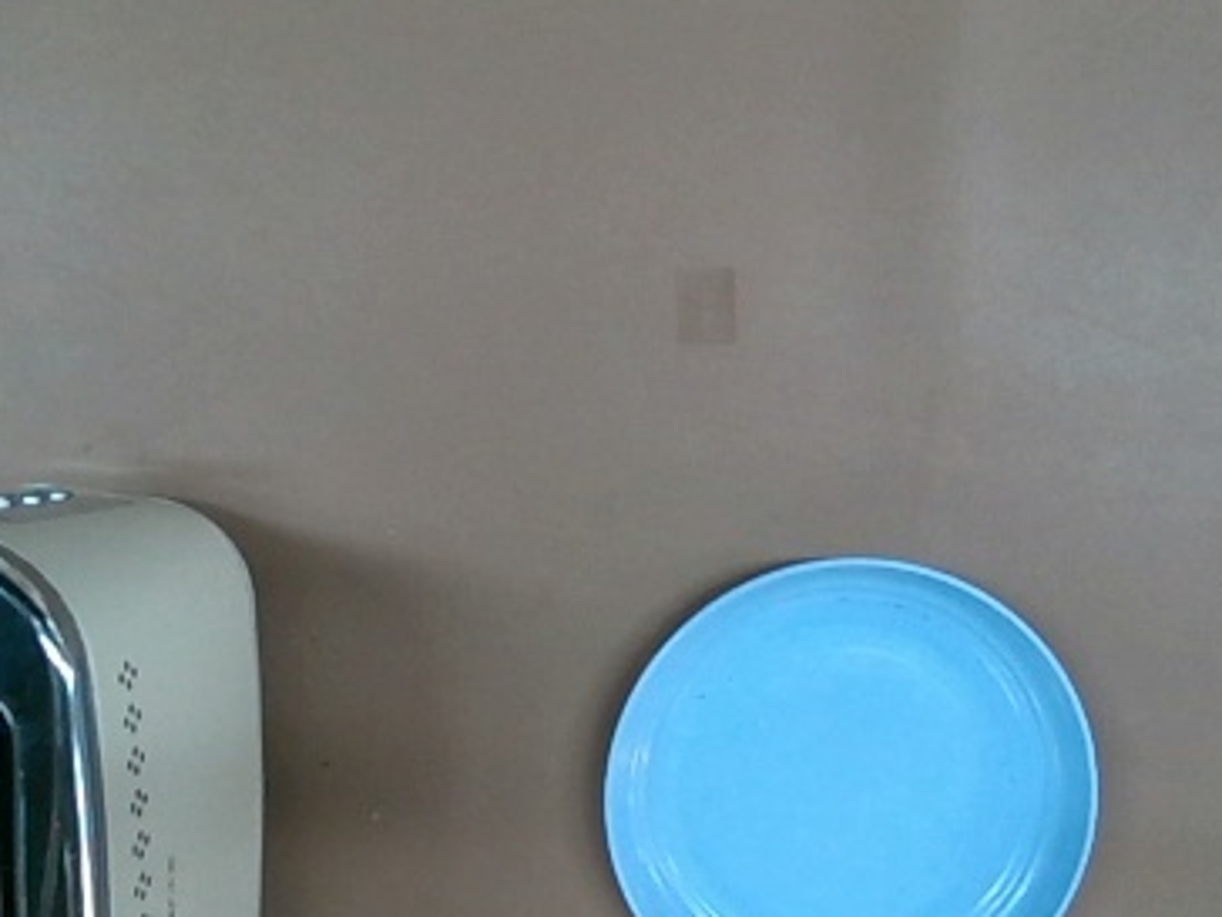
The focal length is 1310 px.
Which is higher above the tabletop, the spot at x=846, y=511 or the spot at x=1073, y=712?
the spot at x=1073, y=712

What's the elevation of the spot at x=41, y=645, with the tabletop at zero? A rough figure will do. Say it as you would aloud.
eighteen centimetres

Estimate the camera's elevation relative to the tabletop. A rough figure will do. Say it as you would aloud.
fifty-three centimetres

